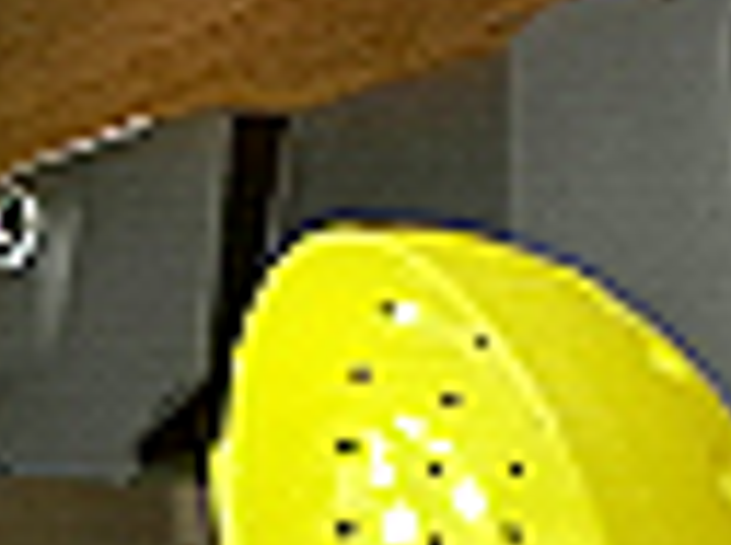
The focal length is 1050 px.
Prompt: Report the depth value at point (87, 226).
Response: About 72.9 centimeters.

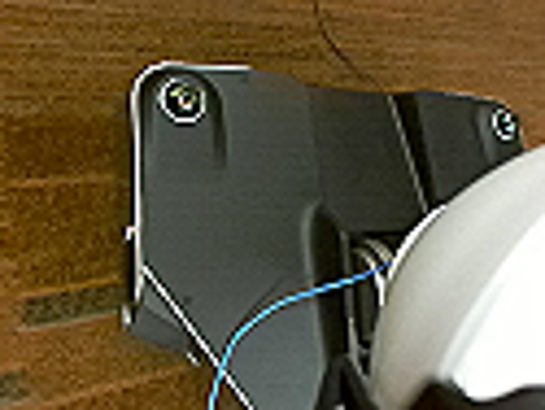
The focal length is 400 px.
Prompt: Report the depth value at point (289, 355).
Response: About 44.2 centimeters.

